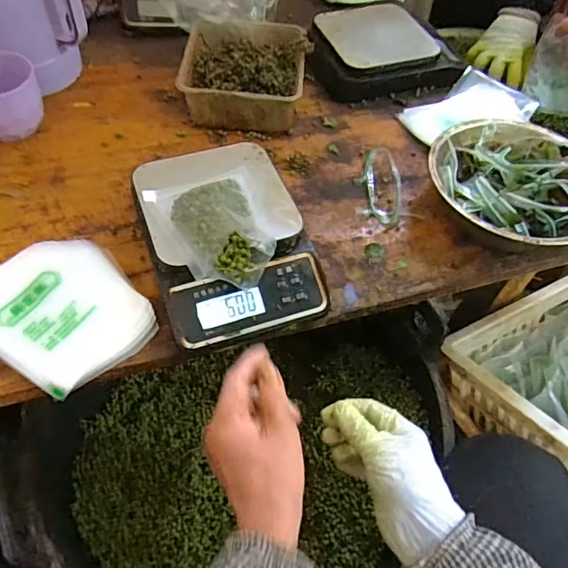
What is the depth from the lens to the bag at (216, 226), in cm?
45.3
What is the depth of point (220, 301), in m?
0.48
